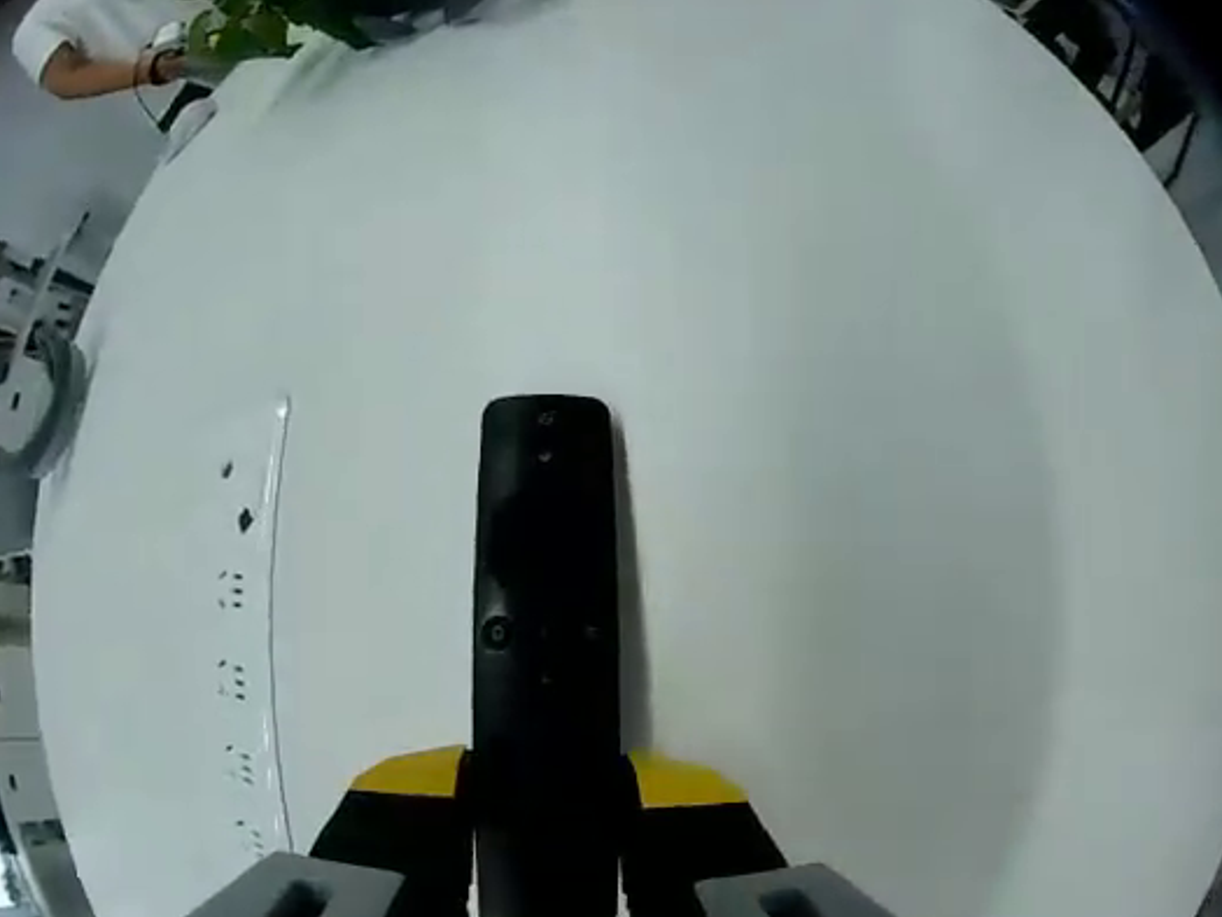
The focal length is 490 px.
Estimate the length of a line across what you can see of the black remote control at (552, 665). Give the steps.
Physical size: about 3.6 cm
Edges: (474, 665), (616, 665)
Size in pixels = 616 - 474 = 142 px
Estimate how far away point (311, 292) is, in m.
0.219
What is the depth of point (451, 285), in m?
0.187
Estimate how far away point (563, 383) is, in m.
0.163
